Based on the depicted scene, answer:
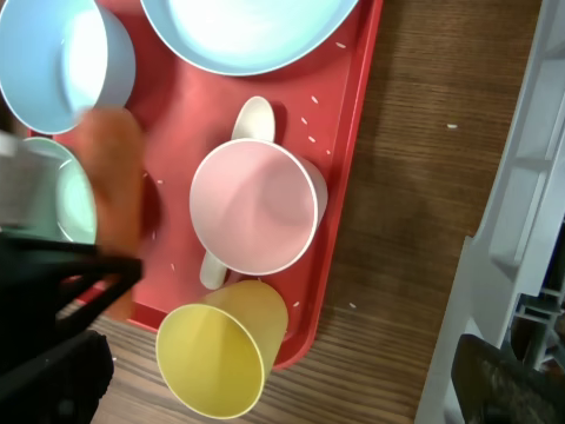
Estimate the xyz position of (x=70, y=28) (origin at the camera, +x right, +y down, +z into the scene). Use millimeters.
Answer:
(-183, -158, 323)

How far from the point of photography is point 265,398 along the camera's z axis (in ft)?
1.075

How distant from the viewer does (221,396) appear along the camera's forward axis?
0.830 feet

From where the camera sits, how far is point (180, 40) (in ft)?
0.952

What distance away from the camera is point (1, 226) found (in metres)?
0.176

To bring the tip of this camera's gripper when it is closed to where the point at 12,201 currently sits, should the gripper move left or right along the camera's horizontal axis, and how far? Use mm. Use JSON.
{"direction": "left", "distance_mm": 126}

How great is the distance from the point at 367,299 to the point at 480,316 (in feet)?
0.325

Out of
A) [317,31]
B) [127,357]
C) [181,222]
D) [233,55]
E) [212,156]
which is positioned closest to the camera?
[212,156]

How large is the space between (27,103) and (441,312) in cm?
37.1

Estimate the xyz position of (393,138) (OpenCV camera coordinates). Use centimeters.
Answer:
(7.6, -5.1, 26.3)

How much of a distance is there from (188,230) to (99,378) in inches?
9.35

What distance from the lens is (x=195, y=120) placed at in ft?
1.007

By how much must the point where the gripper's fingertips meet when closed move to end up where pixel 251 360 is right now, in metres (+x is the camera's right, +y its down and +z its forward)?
(-0.022, 0.077, 0.192)

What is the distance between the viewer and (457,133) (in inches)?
9.85

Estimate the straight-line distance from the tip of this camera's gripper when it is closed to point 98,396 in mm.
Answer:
44

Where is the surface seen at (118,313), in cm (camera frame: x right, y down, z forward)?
(-11.0, 6.8, 25.3)

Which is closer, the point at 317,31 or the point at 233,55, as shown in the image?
the point at 317,31

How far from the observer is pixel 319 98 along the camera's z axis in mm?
273

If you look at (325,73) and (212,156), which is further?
(325,73)

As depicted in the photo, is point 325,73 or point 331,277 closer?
point 325,73

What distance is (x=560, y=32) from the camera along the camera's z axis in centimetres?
17.0

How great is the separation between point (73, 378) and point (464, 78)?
0.260 m

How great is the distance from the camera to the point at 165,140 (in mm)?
319

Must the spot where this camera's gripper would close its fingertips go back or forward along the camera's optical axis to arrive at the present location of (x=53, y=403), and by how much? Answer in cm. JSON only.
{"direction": "back", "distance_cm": 2.2}

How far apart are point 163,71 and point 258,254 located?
17.8 centimetres

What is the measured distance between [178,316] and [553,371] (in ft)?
0.811

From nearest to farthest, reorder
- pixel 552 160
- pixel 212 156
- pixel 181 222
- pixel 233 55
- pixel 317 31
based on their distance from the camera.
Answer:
1. pixel 552 160
2. pixel 212 156
3. pixel 317 31
4. pixel 233 55
5. pixel 181 222
